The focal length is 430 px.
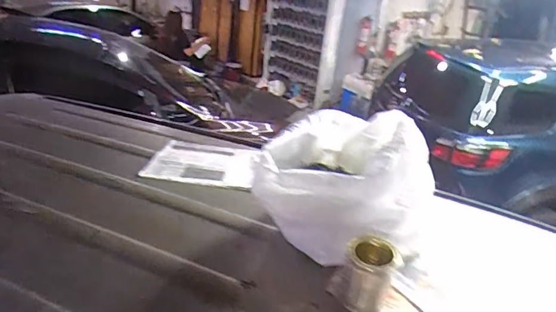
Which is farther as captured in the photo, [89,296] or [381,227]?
[381,227]

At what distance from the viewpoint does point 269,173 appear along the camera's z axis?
2.942ft

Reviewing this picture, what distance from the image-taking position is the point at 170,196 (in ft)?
3.825

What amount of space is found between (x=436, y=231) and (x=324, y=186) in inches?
12.39

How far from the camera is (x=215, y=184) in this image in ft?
3.962

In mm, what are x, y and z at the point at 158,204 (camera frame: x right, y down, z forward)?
(-314, 128, 1134)

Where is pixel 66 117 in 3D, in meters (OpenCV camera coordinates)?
(-0.829, -0.153, 1.687)

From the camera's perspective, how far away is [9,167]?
1.227 metres

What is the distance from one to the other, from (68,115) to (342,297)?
1.343 metres

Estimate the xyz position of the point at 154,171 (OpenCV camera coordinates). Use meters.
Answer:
(-0.360, 0.046, 1.252)

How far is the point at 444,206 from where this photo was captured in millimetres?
999

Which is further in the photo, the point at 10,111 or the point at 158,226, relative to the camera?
the point at 10,111

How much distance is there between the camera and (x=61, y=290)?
785mm

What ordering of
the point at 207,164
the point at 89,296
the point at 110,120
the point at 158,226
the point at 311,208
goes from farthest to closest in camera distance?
1. the point at 110,120
2. the point at 207,164
3. the point at 158,226
4. the point at 311,208
5. the point at 89,296

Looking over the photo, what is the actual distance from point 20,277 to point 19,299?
4.5cm

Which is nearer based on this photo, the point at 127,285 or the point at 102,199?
the point at 127,285

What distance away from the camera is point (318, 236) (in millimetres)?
888

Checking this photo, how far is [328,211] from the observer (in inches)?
34.51

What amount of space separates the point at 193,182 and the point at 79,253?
40.9cm

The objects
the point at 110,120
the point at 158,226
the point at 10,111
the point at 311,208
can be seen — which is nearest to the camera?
the point at 311,208

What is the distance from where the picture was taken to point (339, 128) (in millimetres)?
1101

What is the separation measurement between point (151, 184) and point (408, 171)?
0.702 meters

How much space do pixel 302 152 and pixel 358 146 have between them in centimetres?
14.1
